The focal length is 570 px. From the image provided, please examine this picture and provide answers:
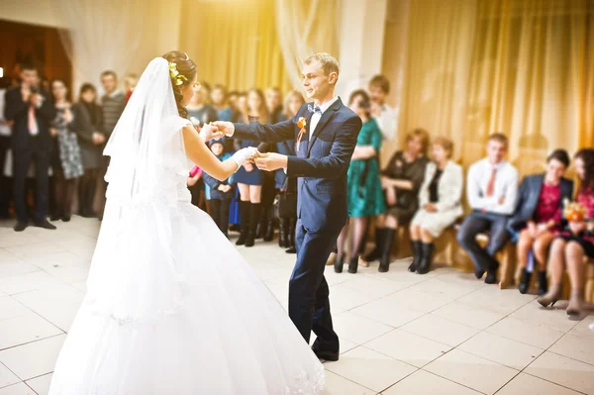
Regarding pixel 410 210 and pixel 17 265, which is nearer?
pixel 17 265

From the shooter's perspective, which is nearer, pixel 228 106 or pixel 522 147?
pixel 522 147

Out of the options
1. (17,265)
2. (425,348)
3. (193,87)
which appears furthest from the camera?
(17,265)

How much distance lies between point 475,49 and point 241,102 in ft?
7.38

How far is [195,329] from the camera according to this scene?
2109 mm

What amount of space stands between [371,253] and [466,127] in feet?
4.44

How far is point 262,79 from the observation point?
585 cm

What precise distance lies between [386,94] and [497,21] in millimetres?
1081

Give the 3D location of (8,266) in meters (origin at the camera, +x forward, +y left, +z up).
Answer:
(4.17, 2.11, -0.51)

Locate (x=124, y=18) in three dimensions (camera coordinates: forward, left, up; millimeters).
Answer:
(6137, 1860, 1930)

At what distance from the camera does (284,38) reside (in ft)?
17.7

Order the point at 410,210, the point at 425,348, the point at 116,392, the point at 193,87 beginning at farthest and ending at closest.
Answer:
the point at 410,210, the point at 425,348, the point at 193,87, the point at 116,392

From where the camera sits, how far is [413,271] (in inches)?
185

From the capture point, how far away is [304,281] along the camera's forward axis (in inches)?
103

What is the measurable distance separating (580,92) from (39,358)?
13.3ft

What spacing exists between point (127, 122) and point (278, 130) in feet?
2.89

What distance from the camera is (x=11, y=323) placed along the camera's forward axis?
123 inches

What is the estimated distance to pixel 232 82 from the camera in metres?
5.98

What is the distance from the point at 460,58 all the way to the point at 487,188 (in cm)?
115

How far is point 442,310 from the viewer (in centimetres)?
378

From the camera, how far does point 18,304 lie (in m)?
3.43

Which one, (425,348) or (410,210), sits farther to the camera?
(410,210)

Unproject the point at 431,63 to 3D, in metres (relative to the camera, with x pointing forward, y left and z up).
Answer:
(5.02, -1.18, 1.18)
